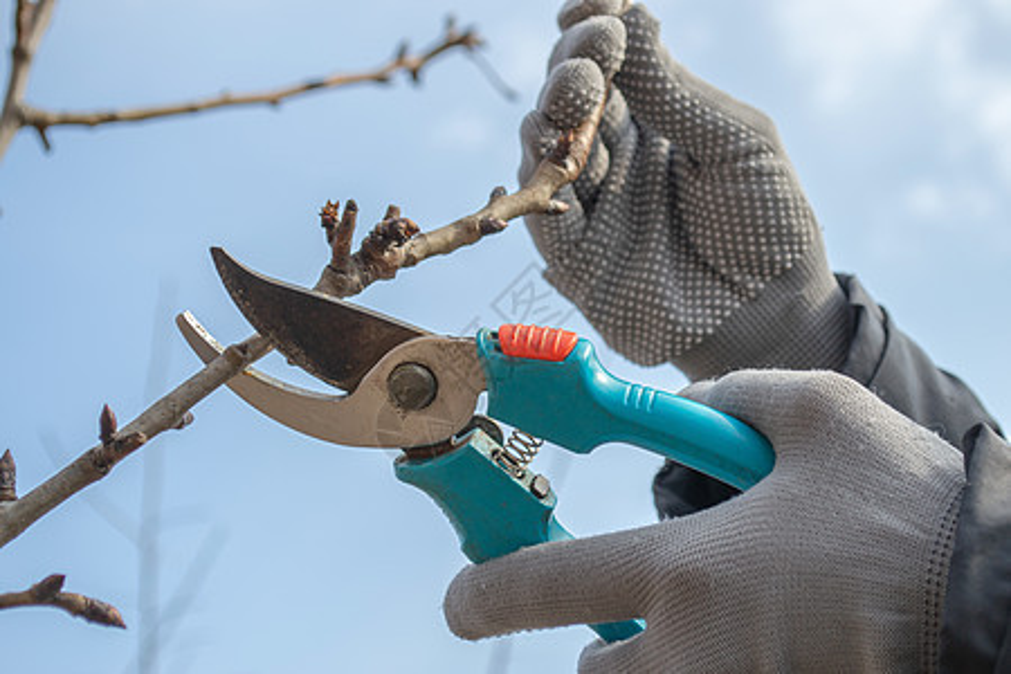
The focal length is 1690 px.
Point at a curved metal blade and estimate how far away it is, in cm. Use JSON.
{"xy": [313, 324], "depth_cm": 52.3}
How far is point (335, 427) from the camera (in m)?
0.544
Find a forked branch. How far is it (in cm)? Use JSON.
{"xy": [454, 234], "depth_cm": 50.7}
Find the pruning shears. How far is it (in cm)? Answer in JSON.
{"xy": [448, 394], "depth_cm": 54.6}
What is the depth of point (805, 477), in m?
0.512
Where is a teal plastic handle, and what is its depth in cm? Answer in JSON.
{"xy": [616, 414], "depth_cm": 53.5}
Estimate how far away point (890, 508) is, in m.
0.504
